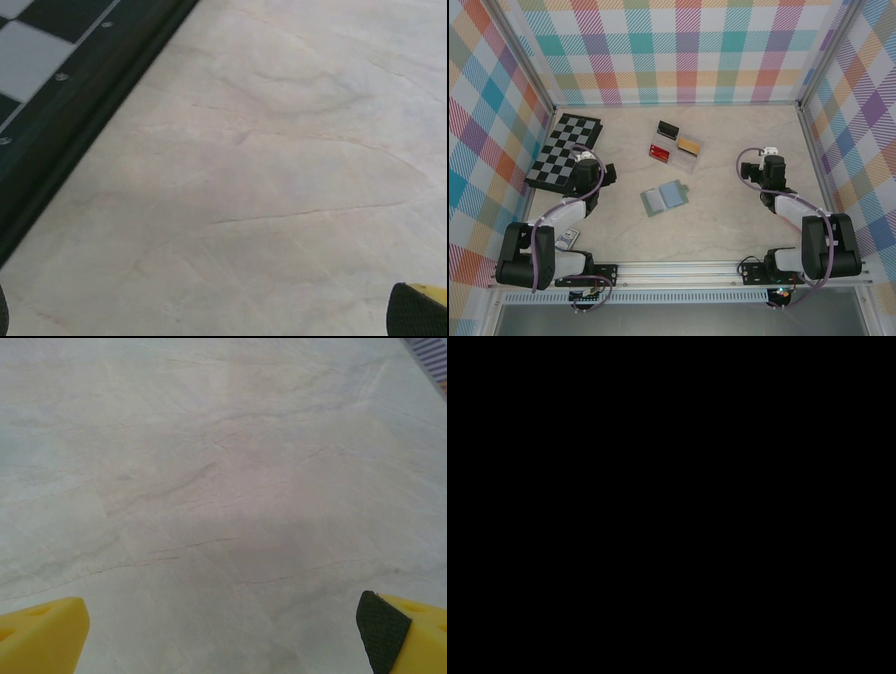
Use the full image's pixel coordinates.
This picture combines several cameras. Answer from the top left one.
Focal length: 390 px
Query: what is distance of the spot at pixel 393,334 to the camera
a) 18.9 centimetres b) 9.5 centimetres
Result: b
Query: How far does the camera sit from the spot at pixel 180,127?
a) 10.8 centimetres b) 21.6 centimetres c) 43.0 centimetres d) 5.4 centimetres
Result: b
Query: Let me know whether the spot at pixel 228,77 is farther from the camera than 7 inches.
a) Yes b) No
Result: a
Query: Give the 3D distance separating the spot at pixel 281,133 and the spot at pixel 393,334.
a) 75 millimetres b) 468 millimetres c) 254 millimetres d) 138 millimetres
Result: d
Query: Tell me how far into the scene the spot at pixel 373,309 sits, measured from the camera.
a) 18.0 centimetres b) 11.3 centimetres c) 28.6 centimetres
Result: a
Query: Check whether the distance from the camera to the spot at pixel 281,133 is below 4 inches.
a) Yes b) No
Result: b
